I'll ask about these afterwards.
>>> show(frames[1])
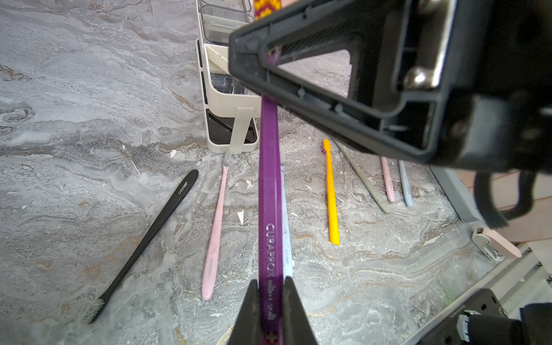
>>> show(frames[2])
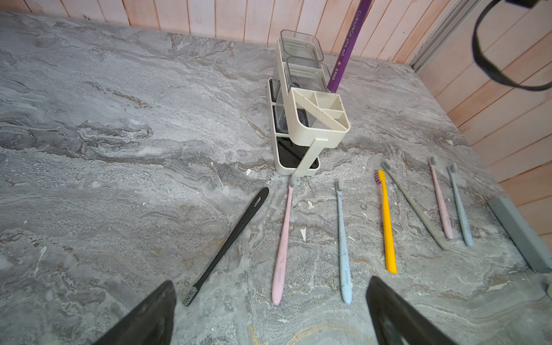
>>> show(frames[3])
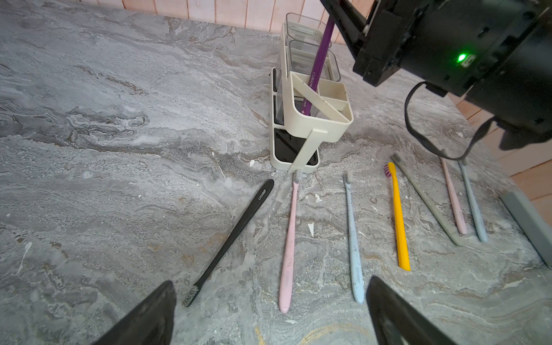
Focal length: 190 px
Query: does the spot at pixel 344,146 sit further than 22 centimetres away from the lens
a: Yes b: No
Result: a
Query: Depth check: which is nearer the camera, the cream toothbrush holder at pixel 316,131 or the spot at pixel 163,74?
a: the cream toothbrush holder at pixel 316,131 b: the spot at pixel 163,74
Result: a
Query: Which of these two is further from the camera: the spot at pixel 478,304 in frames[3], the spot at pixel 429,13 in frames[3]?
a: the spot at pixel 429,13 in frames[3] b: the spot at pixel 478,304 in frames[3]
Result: b
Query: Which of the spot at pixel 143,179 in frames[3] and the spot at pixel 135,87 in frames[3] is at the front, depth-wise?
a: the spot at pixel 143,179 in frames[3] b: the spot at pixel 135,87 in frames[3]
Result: a
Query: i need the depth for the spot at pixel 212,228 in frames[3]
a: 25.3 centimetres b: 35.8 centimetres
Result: a
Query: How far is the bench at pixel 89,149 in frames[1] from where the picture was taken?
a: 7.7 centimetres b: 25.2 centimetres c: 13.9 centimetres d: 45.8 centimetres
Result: b
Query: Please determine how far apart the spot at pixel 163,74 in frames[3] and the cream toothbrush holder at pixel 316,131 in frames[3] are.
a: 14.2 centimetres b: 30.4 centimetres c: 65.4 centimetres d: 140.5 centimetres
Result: b
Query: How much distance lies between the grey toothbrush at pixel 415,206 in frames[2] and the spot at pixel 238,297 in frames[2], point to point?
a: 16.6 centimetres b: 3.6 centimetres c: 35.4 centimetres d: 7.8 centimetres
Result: c
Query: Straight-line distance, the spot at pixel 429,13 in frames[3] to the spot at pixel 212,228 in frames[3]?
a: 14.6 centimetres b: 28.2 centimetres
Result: b
